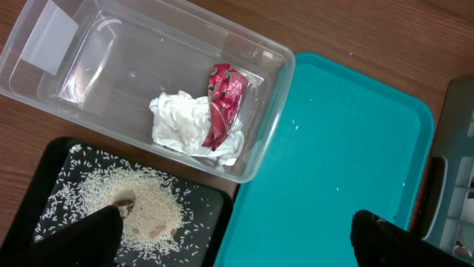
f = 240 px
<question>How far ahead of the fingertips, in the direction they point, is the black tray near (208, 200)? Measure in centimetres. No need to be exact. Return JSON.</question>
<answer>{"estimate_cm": 23}</answer>
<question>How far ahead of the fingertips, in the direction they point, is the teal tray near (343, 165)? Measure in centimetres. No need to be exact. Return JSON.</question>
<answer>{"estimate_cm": 28}</answer>
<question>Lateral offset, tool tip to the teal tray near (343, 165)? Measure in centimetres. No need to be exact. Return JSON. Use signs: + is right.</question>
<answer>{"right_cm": 18}</answer>
